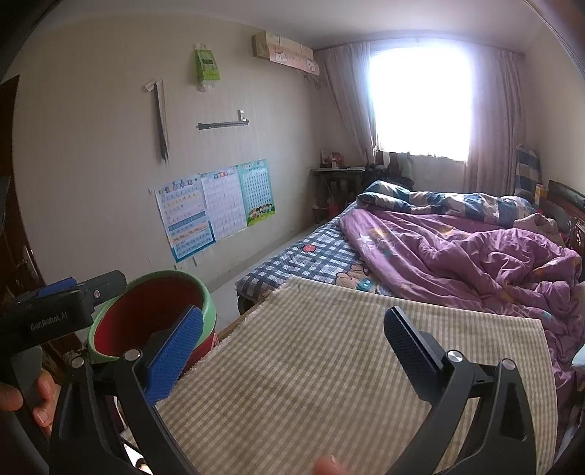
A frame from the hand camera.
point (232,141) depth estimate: 173.9 centimeters.
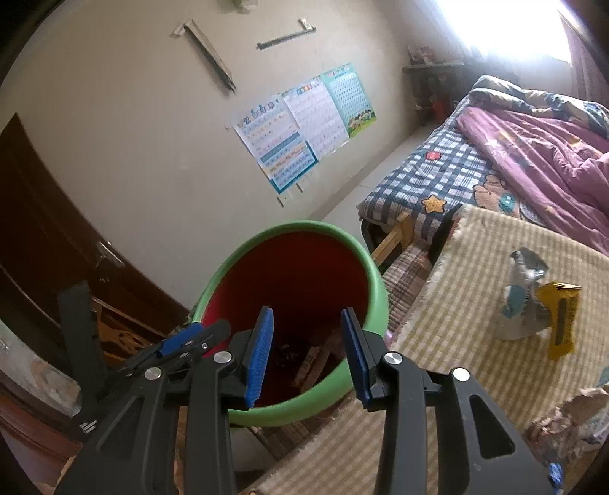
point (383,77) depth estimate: 163.8 centimeters.
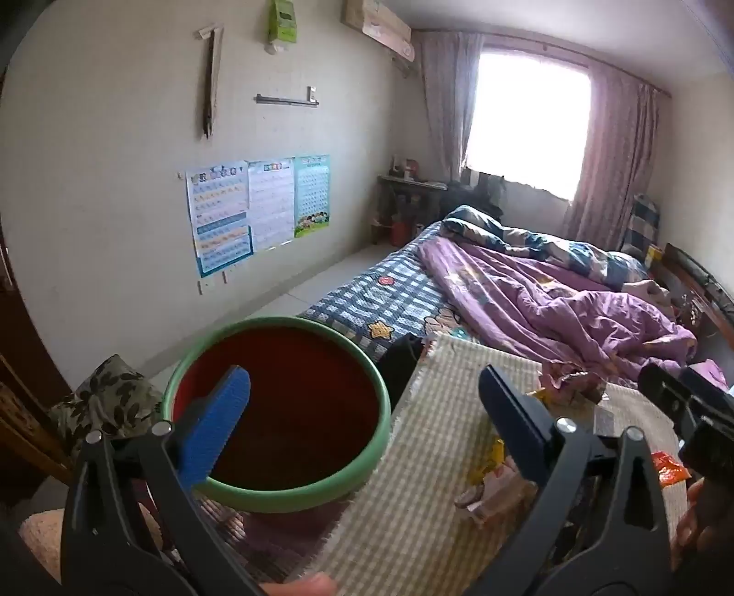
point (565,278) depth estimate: 130.1 centimeters.
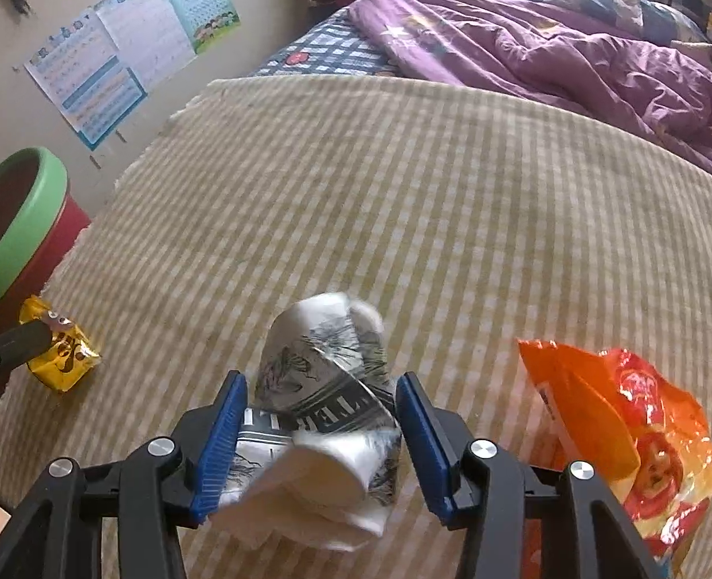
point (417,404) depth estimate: 10.0 centimeters.
